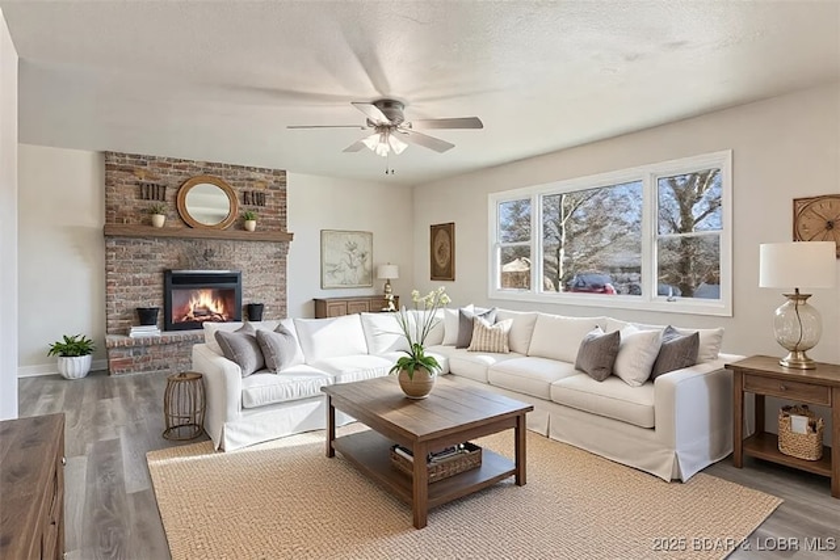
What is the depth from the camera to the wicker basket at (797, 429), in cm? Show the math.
Edges: (802, 404), (802, 460)
Physical size across the line of sight ≈ 35.2 cm
Apparent size = 460 - 404 = 56 px
Focal length ≈ 470 px
Depth = focal length * physical size / apparent size = 470 * 35.2 / 56 = 295.4 cm
